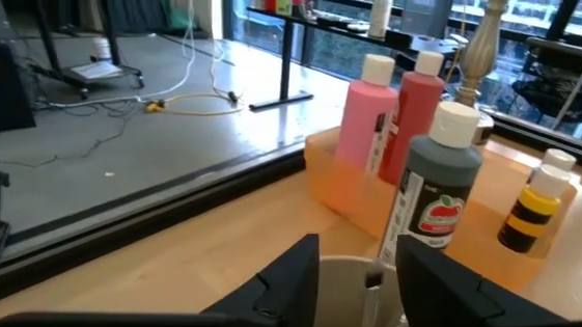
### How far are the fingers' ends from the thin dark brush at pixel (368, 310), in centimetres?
about 4.8 centimetres

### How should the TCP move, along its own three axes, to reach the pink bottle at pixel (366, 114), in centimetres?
right 2.7 centimetres, up 1.5 centimetres, forward 22.2 centimetres

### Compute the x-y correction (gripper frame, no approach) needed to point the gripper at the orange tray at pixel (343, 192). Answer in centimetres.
right 0.8 centimetres, down 6.8 centimetres

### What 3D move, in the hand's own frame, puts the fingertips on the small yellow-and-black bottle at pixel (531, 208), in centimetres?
right 18.5 centimetres, down 6.9 centimetres, forward 19.6 centimetres

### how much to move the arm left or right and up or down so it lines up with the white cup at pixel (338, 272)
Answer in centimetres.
left 0.5 centimetres, down 2.5 centimetres

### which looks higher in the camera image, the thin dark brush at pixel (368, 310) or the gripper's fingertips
the gripper's fingertips

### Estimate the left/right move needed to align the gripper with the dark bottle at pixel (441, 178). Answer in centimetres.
right 6.4 centimetres

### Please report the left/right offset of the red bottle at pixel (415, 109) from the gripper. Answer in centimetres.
right 9.4 centimetres

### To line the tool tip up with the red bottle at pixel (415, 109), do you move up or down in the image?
up

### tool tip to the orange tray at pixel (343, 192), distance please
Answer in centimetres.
about 24.7 centimetres

